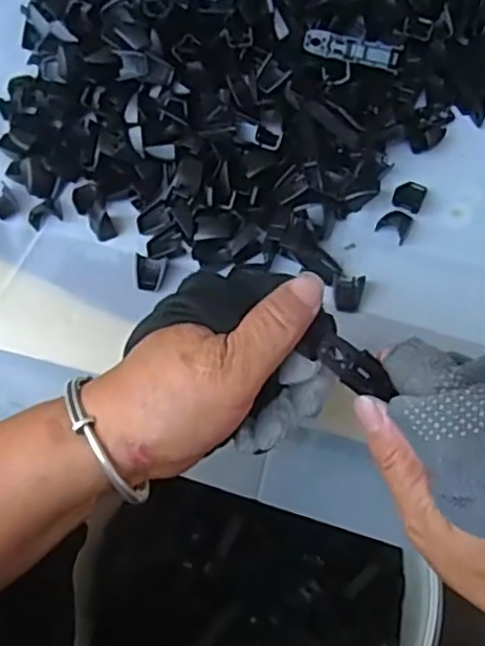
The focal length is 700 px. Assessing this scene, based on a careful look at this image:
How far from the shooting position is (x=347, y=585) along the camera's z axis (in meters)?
0.59

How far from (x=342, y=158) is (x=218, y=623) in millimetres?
376

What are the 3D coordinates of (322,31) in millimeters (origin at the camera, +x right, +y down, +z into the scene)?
(53, -193, 459)

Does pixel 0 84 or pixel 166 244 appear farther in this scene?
pixel 0 84

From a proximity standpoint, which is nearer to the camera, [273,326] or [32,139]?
[273,326]

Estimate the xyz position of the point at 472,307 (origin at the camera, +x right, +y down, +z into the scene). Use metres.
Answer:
(0.136, -0.009, 0.406)

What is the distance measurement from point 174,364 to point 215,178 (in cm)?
19.3

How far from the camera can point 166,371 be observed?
276mm

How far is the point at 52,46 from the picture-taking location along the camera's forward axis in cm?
48.8

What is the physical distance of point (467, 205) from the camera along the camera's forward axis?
0.44 m

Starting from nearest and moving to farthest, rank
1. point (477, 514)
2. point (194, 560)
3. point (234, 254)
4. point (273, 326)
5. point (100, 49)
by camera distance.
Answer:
1. point (477, 514)
2. point (273, 326)
3. point (234, 254)
4. point (100, 49)
5. point (194, 560)

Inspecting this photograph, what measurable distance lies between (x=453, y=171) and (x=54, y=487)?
0.32 m

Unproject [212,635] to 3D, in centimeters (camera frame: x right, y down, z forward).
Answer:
(-2.4, 24.8, 56.2)

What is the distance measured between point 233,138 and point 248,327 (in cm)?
20.4

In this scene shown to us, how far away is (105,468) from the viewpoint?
280mm

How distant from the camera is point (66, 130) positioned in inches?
18.71

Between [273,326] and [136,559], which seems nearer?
[273,326]

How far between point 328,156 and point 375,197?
4.0 centimetres

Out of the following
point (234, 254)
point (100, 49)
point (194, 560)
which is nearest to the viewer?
point (234, 254)

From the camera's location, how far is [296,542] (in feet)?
1.94

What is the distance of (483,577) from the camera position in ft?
0.85

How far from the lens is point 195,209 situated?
44.4 cm

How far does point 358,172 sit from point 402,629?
392 millimetres
